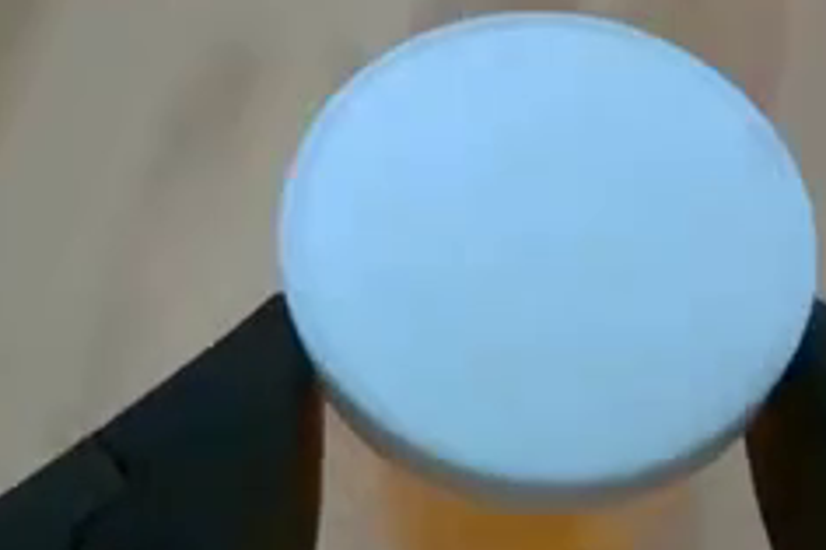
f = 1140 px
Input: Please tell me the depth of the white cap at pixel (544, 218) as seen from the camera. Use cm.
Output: 9.5 centimetres.
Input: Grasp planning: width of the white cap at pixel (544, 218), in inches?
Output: It measures about 1.7 inches.
